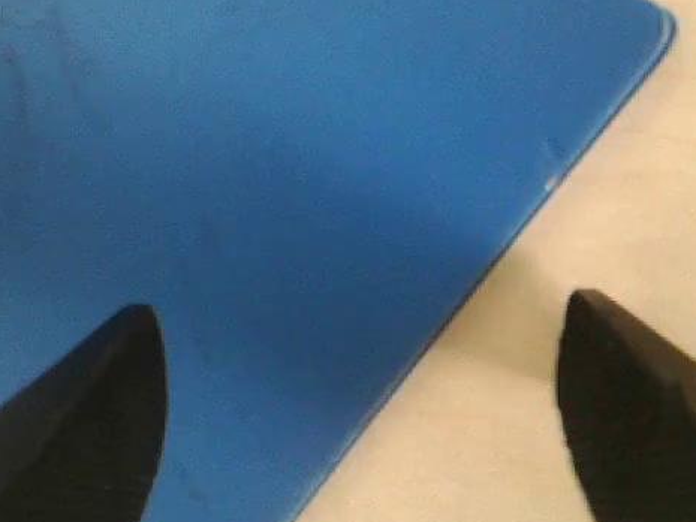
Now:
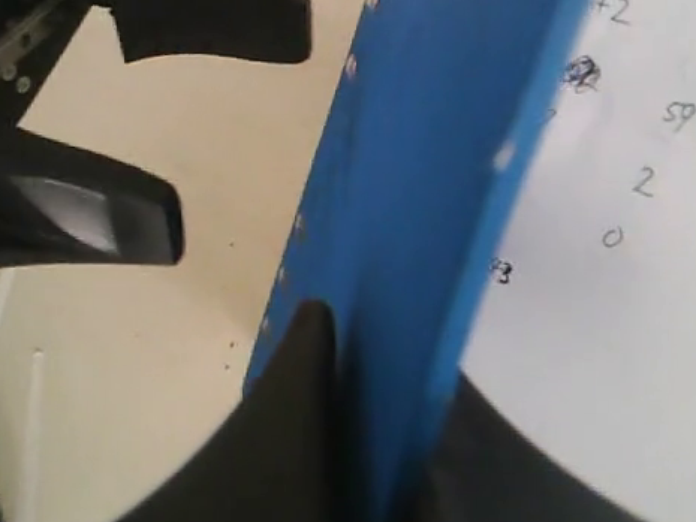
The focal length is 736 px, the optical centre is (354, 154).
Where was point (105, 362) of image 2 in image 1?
out of view
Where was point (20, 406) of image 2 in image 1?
out of view
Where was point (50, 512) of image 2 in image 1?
out of view
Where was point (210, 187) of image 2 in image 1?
out of view
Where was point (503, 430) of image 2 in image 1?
on the gripper
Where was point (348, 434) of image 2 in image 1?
on the gripper
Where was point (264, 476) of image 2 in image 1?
on the gripper
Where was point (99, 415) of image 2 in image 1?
out of view
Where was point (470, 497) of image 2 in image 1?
on the gripper
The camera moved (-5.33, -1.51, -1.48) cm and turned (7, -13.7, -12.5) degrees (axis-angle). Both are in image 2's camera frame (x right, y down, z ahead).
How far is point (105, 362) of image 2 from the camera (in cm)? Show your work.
In image 1: out of view, so can't triangulate
Estimated depth: about 35.1 cm
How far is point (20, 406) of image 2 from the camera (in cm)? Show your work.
In image 1: out of view, so can't triangulate
Estimated depth: about 40.6 cm
